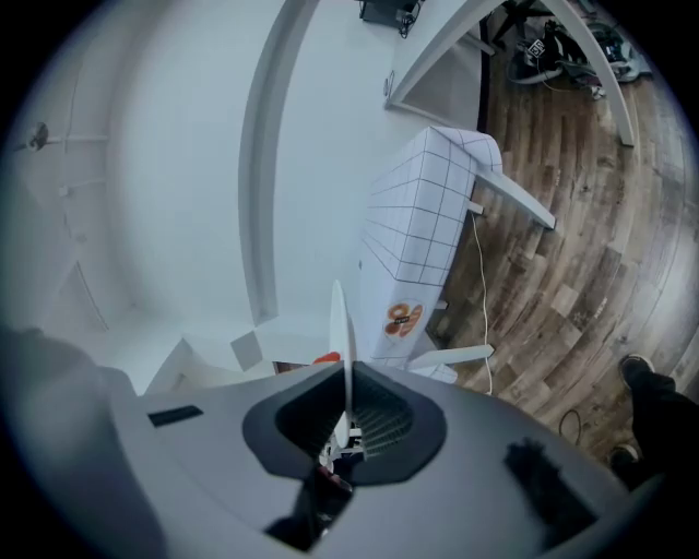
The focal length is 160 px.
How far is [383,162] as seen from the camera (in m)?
0.630

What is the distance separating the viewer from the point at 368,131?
56.8cm

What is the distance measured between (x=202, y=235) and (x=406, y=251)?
0.878 metres

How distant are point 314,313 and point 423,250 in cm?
75.4

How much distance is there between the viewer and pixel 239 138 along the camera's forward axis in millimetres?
464

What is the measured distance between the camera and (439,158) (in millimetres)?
276

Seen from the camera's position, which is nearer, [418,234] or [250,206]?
[418,234]

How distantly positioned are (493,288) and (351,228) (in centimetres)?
74.9

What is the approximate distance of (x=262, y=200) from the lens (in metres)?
0.661

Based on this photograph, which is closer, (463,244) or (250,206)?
(250,206)

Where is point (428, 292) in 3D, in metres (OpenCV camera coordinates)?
(0.205, 0.041, 0.405)

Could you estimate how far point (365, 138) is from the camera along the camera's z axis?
1.904 ft

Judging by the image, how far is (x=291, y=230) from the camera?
0.734 m

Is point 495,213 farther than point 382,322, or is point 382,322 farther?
point 495,213

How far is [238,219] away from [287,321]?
0.621 m

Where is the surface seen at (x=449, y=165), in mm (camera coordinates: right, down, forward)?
(211, -235, 281)

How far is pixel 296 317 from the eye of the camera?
0.951 meters

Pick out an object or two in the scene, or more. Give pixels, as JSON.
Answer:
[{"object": "plate", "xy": [340, 329]}]
